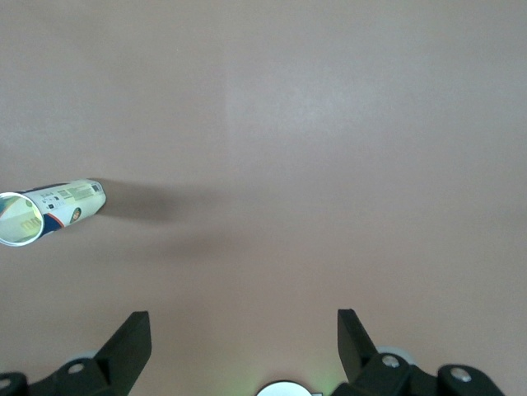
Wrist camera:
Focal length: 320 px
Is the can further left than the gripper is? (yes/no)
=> Yes.
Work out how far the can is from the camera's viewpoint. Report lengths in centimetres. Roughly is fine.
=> 44 cm.
